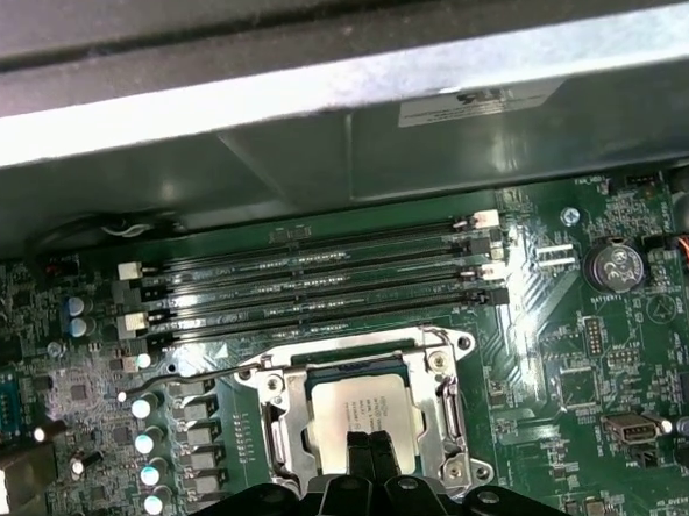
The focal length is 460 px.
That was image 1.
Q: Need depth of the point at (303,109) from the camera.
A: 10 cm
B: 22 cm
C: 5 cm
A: C
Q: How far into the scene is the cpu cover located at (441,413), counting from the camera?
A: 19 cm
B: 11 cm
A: A
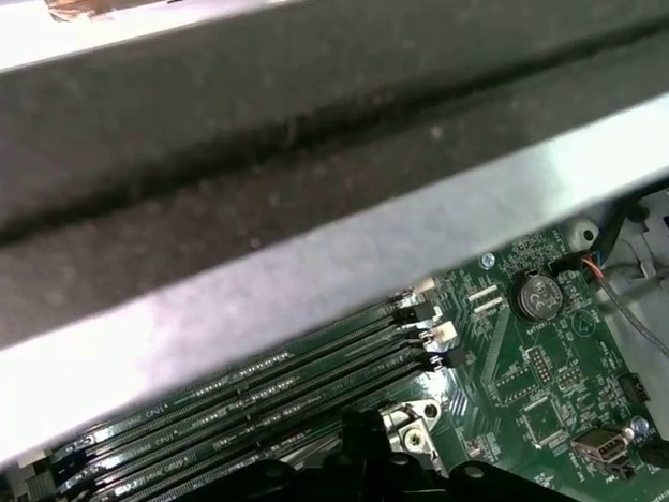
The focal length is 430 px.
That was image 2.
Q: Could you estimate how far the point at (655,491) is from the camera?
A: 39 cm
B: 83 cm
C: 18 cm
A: C
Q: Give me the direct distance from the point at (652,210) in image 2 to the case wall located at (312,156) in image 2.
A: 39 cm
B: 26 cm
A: B
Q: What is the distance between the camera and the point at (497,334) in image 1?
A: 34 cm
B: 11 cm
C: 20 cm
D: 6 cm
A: C
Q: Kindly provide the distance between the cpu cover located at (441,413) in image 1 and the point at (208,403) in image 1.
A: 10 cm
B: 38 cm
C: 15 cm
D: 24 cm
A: A
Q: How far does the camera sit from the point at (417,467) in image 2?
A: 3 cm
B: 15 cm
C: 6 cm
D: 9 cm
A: D
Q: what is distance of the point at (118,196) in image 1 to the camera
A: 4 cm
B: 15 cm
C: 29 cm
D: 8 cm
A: B
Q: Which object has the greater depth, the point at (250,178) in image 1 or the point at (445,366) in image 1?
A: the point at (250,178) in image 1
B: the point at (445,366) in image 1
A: B
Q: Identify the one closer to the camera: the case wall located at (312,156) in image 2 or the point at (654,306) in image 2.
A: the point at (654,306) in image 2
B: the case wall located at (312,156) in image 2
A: B
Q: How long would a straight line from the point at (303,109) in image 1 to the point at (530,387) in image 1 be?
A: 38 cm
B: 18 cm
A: B
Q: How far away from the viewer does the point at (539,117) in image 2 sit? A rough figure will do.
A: 3 cm
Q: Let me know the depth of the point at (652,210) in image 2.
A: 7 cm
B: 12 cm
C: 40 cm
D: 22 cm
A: D
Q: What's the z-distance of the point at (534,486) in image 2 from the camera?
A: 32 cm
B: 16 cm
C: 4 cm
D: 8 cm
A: D
